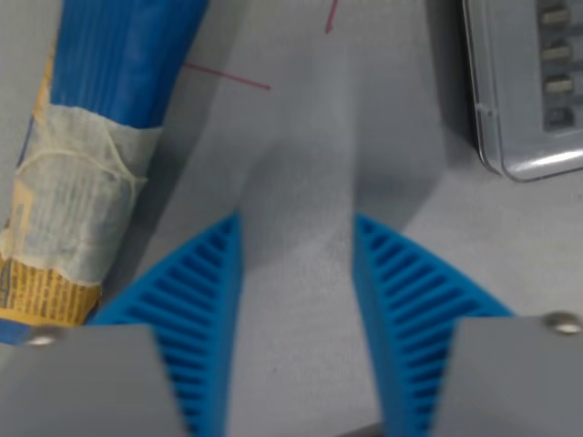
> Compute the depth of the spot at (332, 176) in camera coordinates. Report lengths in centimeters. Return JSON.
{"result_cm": 18.9}
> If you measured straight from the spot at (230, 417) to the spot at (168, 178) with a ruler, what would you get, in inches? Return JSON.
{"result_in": 4.2}
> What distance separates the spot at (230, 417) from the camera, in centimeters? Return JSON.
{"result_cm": 23.3}
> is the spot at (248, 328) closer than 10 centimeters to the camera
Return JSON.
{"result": false}
